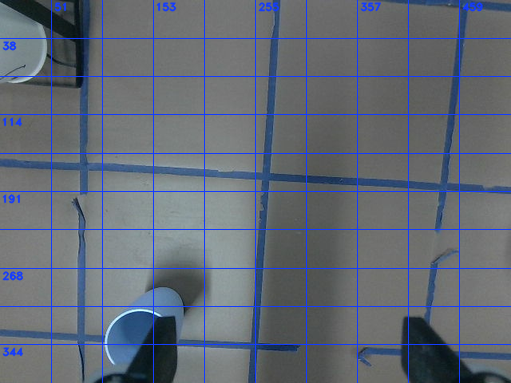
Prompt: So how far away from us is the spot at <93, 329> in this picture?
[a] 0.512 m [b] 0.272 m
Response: [a]

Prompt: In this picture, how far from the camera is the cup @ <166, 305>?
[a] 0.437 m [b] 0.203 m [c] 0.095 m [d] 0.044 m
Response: [a]

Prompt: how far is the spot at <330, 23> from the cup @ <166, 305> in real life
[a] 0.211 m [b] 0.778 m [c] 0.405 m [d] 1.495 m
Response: [c]

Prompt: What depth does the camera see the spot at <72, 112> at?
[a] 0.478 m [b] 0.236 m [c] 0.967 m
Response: [a]

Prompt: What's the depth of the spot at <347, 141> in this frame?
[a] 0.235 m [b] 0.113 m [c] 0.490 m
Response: [c]

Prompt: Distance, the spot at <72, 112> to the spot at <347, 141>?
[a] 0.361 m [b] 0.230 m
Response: [a]

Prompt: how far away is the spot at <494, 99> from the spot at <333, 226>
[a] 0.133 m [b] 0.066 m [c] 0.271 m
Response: [c]

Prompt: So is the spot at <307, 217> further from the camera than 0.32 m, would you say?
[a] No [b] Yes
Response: [b]

